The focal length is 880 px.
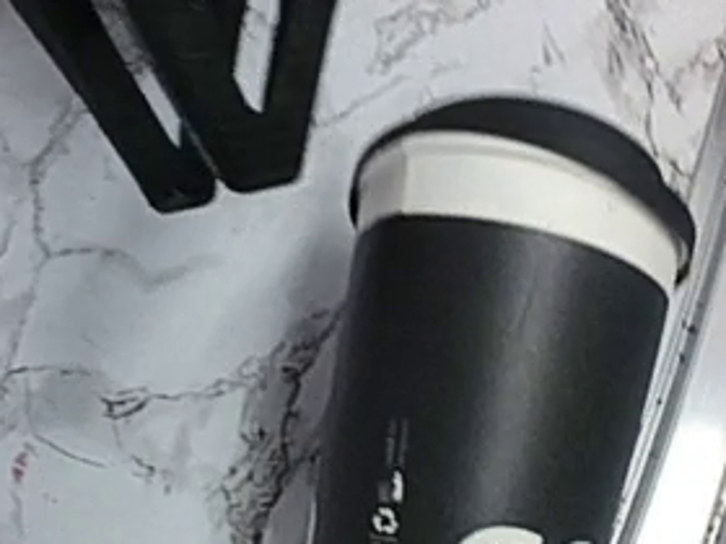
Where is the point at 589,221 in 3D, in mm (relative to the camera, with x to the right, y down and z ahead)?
(46, -10, 174)

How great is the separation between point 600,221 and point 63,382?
0.160 m

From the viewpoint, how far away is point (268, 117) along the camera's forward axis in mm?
165

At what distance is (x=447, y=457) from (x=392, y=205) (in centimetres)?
5.5

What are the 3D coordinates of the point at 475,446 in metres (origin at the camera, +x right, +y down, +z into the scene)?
(0.022, 0.034, 0.166)

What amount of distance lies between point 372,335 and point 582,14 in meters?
0.209

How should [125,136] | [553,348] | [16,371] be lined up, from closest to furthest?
[553,348] → [125,136] → [16,371]

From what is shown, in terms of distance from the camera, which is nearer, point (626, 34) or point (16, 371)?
point (16, 371)

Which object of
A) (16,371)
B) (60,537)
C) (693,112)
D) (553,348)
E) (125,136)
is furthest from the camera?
(693,112)

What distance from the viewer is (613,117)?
0.307 m

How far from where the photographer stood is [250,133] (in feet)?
0.536

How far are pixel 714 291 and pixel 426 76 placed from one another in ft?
0.416

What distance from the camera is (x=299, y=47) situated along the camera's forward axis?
0.167 metres

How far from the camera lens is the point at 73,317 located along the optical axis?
0.257 meters

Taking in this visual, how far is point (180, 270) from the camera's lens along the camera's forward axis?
0.267m

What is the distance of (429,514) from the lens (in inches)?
6.48

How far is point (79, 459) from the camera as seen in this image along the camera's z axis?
0.773 ft

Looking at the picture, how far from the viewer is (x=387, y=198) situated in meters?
0.189

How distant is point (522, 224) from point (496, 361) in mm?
28

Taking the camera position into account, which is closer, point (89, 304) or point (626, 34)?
point (89, 304)

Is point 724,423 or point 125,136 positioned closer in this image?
point 125,136

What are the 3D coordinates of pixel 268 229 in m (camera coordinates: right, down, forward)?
(-0.030, -0.013, 0.276)

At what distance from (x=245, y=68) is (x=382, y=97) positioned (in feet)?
0.167
